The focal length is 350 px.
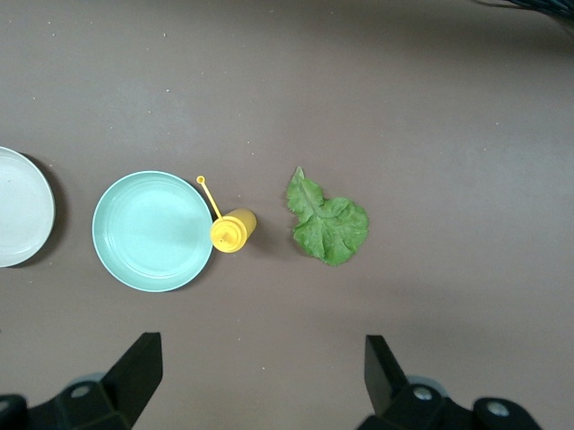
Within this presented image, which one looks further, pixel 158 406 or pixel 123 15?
pixel 158 406

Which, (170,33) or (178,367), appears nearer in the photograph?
(170,33)

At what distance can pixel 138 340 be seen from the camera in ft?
0.461

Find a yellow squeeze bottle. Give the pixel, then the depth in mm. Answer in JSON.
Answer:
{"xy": [232, 229], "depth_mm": 432}

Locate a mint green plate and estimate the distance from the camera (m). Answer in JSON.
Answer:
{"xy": [152, 231], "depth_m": 0.577}

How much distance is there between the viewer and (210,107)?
1.865 feet

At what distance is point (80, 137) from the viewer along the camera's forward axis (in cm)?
57.2

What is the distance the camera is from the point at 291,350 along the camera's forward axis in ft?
1.986

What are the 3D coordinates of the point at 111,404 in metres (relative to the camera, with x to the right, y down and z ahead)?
(-0.056, 0.059, 0.108)

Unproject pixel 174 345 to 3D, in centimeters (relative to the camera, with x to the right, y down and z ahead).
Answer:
(-20.1, 22.6, 60.4)

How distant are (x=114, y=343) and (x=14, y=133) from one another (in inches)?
15.46

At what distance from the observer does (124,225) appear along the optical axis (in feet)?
1.885

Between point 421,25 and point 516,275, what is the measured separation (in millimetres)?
450

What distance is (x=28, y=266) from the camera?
591 millimetres

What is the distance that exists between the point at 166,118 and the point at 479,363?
684 mm

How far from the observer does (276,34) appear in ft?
1.835

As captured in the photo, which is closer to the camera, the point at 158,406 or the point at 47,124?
the point at 47,124

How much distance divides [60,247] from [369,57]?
1.999ft

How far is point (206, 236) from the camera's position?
57.0 centimetres

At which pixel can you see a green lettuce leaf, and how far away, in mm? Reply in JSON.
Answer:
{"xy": [328, 224], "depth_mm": 571}
